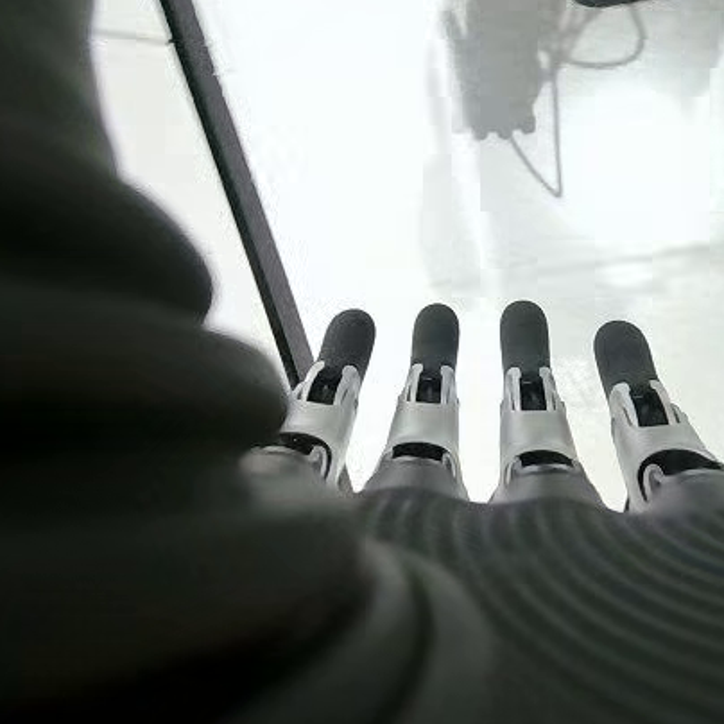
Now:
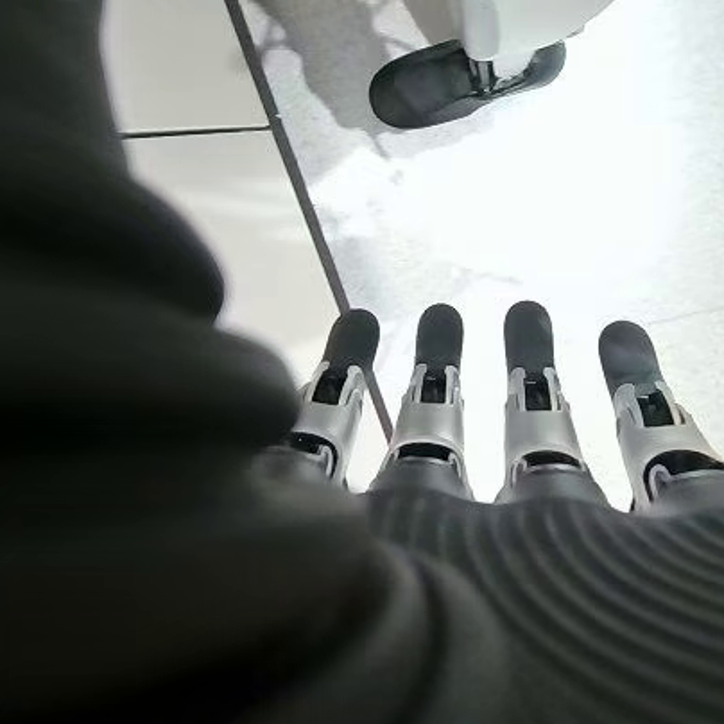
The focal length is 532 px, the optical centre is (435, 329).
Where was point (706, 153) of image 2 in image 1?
[603, 87]
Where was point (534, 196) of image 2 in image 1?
[435, 131]
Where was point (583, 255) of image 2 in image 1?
[484, 193]
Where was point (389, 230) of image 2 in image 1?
[305, 163]
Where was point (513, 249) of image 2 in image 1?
[417, 186]
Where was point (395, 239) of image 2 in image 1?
[310, 172]
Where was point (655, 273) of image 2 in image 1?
[555, 215]
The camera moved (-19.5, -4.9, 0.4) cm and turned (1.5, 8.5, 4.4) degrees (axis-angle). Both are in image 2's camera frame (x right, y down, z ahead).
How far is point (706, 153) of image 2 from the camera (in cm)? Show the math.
In image 1: (603, 87)
Lens distortion: small
Without the rotation = (603, 87) rotated by (-1.5, -8.5, -4.4) degrees = (501, 102)
Parallax in x = 501 - 706 = -205 px
Pixels from centre = 501 - 435 = 66 px
Depth = (focal length · move right - pixels from centre · move ahead) / parallax = (532 · (-19.5) - 66 · 0.4) / (-205) = (-10374 - 26.4) / (-205) = -10400.4 / (-205) = 50.7 cm
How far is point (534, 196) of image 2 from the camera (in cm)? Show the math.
In image 1: (435, 131)
Lens distortion: small
Without the rotation = (435, 131) rotated by (-1.5, -8.5, -4.4) degrees = (341, 148)
Parallax in x = 341 - 534 = -193 px
Pixels from centre = 341 - 435 = -94 px
Depth = (focal length · move right - pixels from centre · move ahead) / parallax = (532 · (-19.5) - (-94) · 0.4) / (-193) = (-10374 - (-37.6)) / (-193) = -10336.4 / (-193) = 53.6 cm
